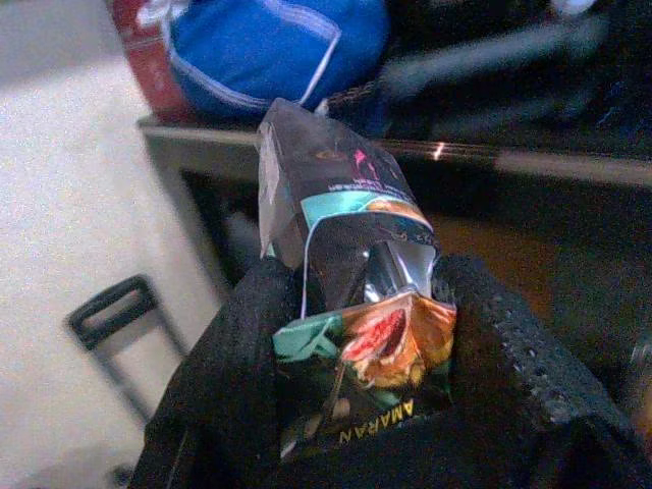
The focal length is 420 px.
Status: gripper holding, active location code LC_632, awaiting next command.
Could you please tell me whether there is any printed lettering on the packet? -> Yes, there is printed lettering on the packet.
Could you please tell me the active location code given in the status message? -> LC_632
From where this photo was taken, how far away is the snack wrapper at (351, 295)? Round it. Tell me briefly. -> Approximately 0.08 metres.
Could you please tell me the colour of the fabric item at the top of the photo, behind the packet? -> The fabric item is blue with white trim.
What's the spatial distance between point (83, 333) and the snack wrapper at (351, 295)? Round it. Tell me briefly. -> Around 0.71 metres, point to point.
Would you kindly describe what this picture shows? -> A shiny, mostly dark printed packet is held between two black gripper fingers in front of a dark piece of furniture, with a blue fabric item on top and a pale surface to the left.
